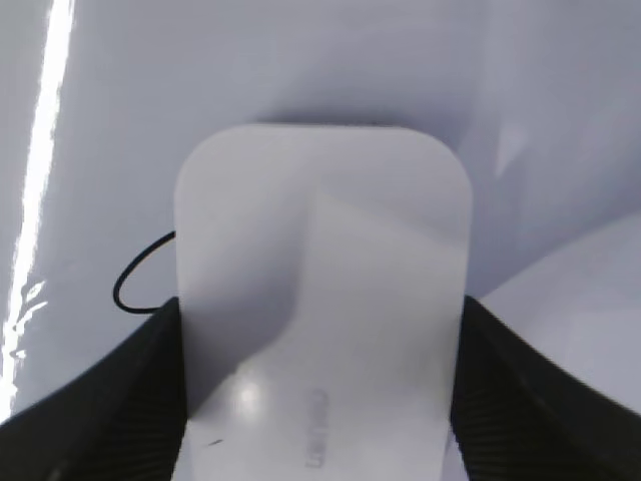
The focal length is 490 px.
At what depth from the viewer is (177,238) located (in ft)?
0.335

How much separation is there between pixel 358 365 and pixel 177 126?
7.6cm

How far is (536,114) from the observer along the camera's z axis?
4.62 inches

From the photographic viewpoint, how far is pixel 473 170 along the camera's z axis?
0.124 m

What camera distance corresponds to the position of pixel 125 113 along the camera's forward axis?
0.425 feet

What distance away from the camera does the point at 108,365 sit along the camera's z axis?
0.086 metres

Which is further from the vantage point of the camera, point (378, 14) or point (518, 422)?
point (378, 14)

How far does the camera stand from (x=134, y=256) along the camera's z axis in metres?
0.145

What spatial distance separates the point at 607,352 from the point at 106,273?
0.146m

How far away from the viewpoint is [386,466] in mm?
112

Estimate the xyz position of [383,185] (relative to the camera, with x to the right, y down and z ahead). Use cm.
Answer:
(1.2, -0.7, 9.9)

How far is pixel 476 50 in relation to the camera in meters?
0.114

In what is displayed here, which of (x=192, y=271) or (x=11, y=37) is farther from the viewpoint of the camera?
(x=11, y=37)

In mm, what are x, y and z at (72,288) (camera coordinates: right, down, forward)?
(-76, 20, 151)

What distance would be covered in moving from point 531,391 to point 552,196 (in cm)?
6.2

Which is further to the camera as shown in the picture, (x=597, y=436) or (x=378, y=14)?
(x=378, y=14)

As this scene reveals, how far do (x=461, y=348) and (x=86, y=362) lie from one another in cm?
12.2
